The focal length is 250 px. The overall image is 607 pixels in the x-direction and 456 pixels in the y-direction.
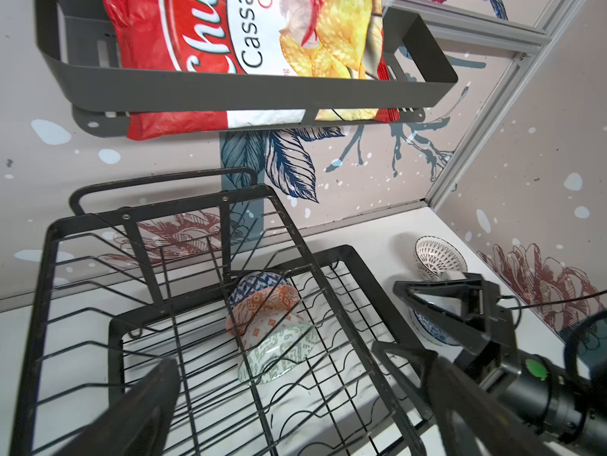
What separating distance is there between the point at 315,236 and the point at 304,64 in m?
0.414

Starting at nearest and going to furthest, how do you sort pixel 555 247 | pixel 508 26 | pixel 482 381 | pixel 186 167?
pixel 482 381
pixel 186 167
pixel 508 26
pixel 555 247

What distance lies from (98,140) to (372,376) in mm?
413

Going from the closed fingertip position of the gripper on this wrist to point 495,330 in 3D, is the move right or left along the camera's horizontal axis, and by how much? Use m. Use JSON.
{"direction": "right", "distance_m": 0.163}

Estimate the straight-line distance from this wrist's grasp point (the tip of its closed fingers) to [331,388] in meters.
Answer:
0.361

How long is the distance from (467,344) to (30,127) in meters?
0.499

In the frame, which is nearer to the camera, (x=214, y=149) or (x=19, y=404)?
(x=19, y=404)

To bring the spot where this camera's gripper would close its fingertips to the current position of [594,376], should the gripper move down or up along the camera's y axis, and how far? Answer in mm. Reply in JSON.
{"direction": "down", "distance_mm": 59}

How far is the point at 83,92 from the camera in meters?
0.167

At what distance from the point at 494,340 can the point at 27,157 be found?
53.7 centimetres

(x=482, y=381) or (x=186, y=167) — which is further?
(x=186, y=167)

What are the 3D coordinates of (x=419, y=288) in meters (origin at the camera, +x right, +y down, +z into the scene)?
(0.109, 0.053, 0.244)

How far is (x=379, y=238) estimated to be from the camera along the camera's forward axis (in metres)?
0.652

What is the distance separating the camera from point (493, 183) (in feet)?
2.216

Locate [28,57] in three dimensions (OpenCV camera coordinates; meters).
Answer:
(-0.285, -0.164, 0.260)

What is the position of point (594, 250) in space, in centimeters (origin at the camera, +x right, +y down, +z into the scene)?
(60.1, 4.3, 53.2)

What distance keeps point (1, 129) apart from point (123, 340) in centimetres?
28.5

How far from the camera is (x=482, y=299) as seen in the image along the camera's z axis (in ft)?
0.715

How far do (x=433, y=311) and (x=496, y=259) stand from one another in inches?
25.46

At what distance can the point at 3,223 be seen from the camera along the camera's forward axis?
1.151 ft

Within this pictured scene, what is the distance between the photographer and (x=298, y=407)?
1.249 feet

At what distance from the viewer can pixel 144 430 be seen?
0.079 m

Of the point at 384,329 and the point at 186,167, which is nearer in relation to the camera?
the point at 186,167

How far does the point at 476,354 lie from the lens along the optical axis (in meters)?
0.199

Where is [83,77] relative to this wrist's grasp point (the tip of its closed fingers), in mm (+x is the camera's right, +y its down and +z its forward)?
(-138, -138, 64)

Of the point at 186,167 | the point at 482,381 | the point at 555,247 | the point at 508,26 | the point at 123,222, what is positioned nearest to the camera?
the point at 482,381

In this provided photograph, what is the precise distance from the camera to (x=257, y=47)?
0.221 meters
